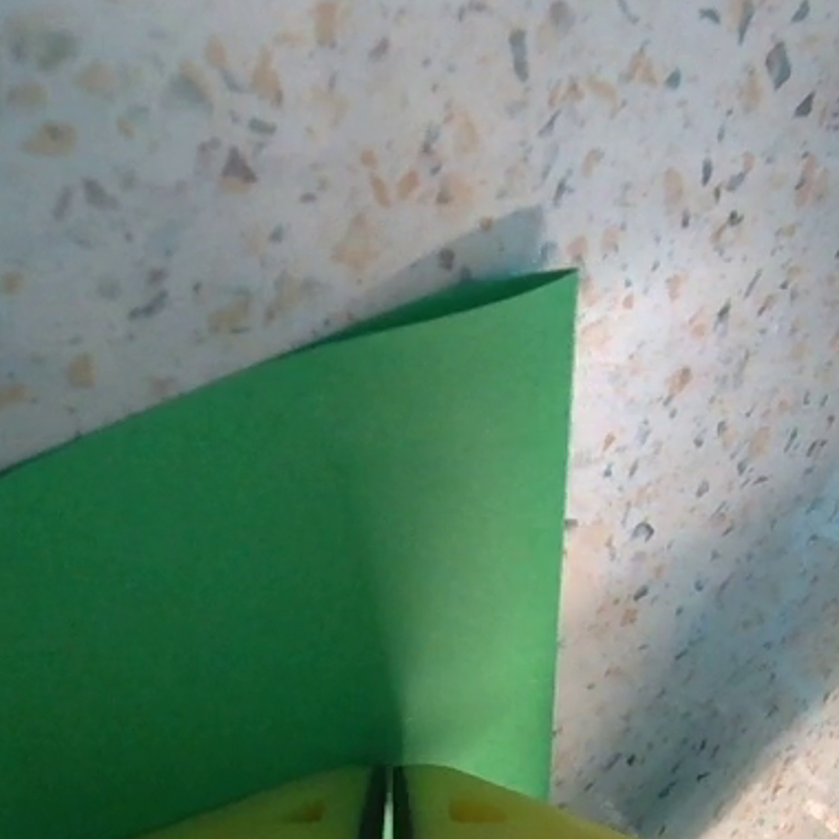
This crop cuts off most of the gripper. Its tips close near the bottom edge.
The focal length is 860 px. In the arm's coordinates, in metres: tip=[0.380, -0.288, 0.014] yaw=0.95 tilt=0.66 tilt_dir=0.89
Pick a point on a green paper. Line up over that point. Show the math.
Green paper: at (288, 575)
Spot straight below the gripper: (379, 801)
Error right in the image ~ -0.011 m
Error up in the image ~ 0.035 m
Image right, in the arm's axes = (cos(yaw), sin(yaw)) = (cos(0.95), sin(0.95)) = (0.582, 0.813)
Image up, in the arm's axes = (-sin(yaw), cos(yaw)) = (-0.813, 0.582)
Move = error right * image right + error up * image up = -0.011 * (0.582, 0.813) + 0.035 * (-0.813, 0.582) = (-0.035, 0.011) m
New position = tip + move = (0.380, -0.288) + (-0.035, 0.011) = (0.345, -0.277) m
Length of the move = sqrt((-0.035)**2 + 0.011**2) = 0.037 m
Lined up before the move (within 0.02 m)? 0.037 >= 0.02, so no
